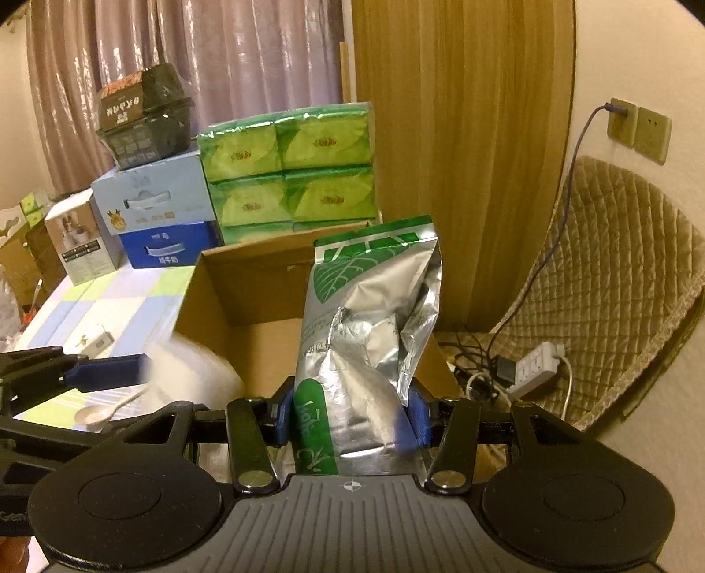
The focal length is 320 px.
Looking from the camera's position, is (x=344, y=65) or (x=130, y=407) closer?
(x=130, y=407)

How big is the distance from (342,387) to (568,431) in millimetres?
70

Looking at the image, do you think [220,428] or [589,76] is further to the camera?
[589,76]

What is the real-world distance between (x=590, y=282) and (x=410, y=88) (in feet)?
1.677

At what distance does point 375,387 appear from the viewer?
10.8 centimetres

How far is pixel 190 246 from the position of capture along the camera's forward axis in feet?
1.810

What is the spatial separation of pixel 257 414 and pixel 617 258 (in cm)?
60.7

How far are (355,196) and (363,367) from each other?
0.389 metres

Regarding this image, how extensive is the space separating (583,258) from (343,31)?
123.0 cm

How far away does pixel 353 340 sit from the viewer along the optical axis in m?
0.118

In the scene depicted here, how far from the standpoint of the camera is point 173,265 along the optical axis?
1.900ft

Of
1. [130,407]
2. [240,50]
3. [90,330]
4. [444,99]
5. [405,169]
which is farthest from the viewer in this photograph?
[240,50]

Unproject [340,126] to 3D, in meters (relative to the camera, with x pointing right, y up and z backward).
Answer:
(-0.015, 0.241, -0.399)

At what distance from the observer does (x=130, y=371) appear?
15.6cm

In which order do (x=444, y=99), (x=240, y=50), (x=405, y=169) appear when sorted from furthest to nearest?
1. (x=240, y=50)
2. (x=405, y=169)
3. (x=444, y=99)

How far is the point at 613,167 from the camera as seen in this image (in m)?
0.422

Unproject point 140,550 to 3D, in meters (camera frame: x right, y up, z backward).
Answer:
(-0.033, -0.038, -0.032)

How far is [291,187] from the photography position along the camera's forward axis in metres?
0.458

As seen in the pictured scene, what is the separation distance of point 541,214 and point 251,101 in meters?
1.248

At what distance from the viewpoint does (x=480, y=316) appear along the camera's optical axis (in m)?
0.940

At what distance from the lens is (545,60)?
464mm

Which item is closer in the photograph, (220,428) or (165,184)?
(220,428)

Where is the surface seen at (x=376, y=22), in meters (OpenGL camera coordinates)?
(0.046, 0.528, -0.447)
